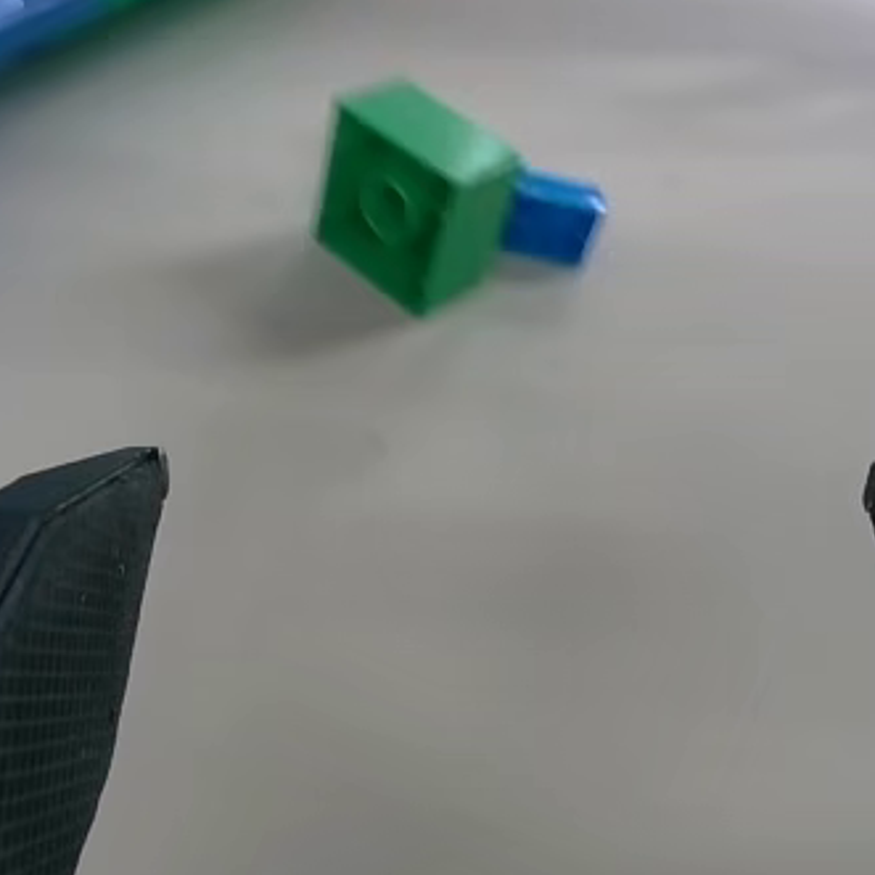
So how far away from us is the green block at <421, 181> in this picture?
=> 19.4 centimetres.
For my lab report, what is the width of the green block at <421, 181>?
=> 3.9 centimetres.
